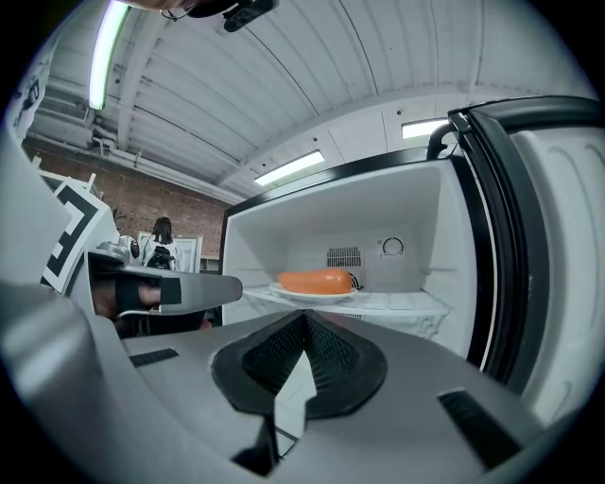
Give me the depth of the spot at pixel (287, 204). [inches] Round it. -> about 9 inches
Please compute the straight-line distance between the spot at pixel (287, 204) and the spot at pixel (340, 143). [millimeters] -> about 2159 millimeters
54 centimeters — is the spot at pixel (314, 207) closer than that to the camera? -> yes
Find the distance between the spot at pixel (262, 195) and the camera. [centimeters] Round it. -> about 23 centimeters
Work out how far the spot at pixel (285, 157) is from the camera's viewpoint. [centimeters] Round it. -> about 213 centimeters
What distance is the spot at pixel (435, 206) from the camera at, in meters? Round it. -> about 0.14 meters
